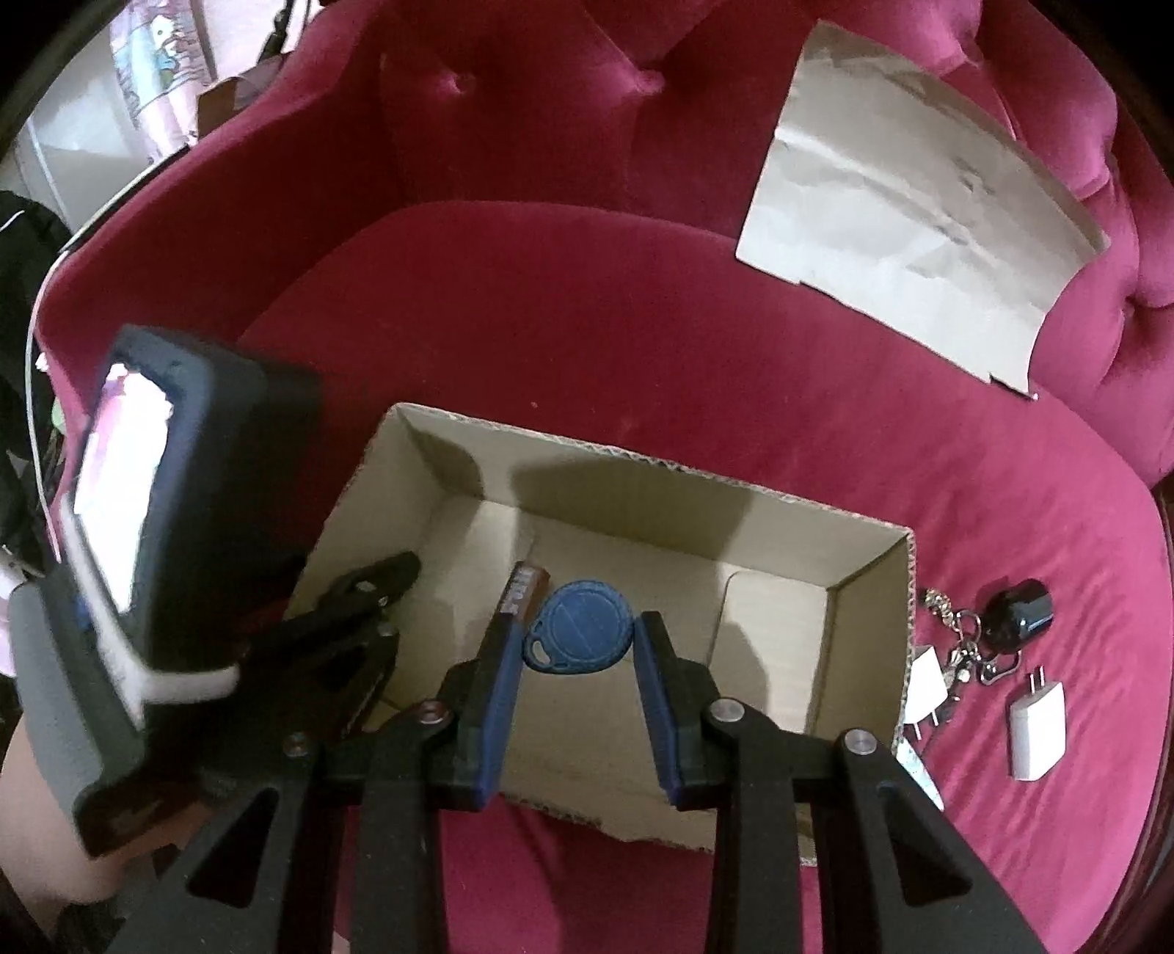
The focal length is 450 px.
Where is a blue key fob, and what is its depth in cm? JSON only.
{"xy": [584, 626], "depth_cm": 12.3}
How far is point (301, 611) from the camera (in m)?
0.139
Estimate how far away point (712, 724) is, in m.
0.073
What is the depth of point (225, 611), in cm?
6.6
